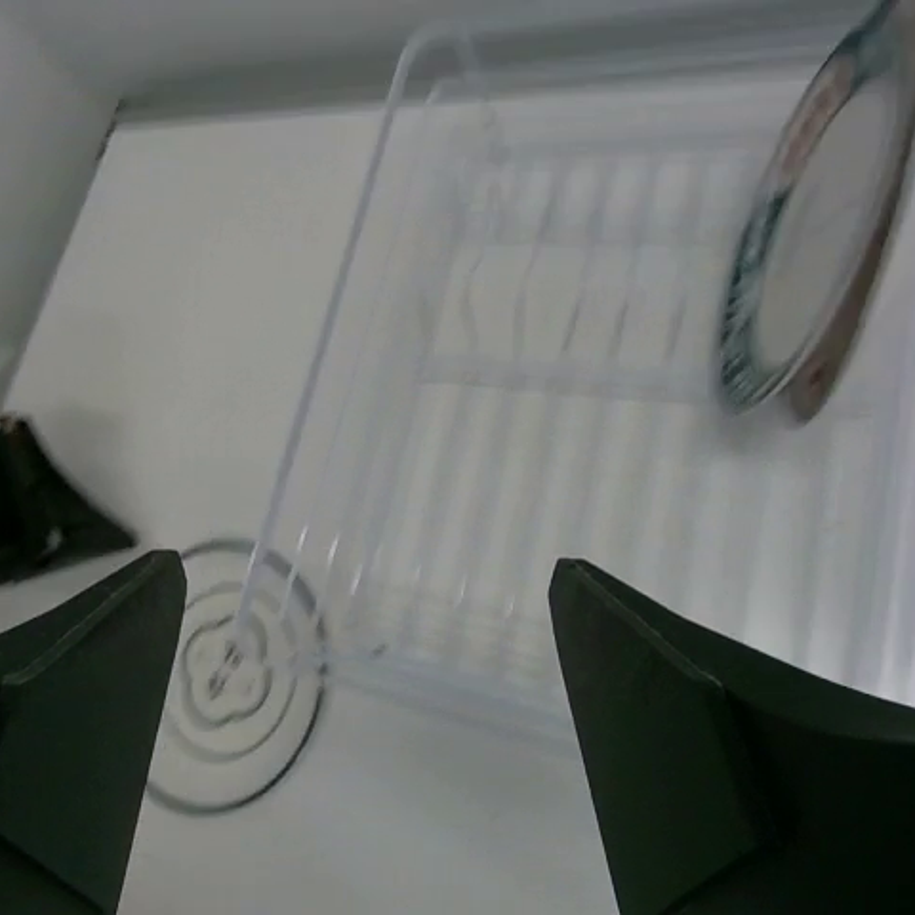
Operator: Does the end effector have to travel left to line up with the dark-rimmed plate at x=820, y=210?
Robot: no
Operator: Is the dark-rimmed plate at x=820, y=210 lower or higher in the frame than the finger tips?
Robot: higher
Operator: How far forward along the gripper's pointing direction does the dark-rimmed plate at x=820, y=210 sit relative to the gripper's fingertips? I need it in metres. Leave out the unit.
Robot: 0.23
